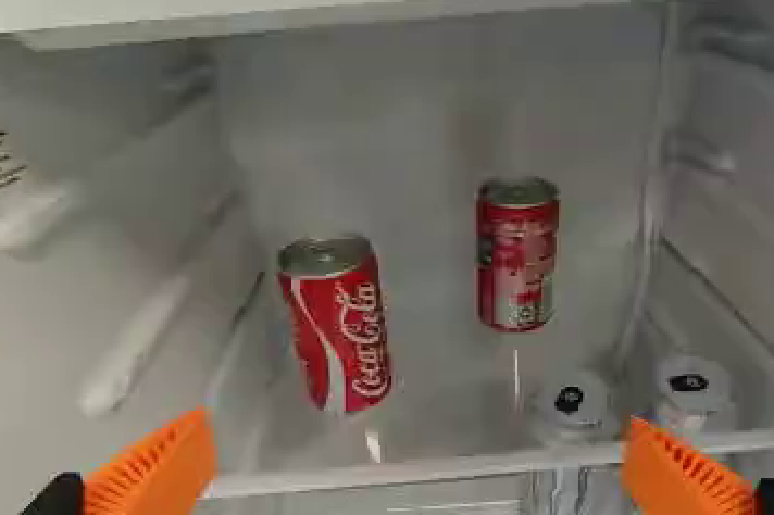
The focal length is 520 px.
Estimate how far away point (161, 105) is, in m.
0.325
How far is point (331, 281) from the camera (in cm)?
28.5
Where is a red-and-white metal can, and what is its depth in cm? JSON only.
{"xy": [329, 277], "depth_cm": 28.4}
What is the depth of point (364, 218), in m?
0.483
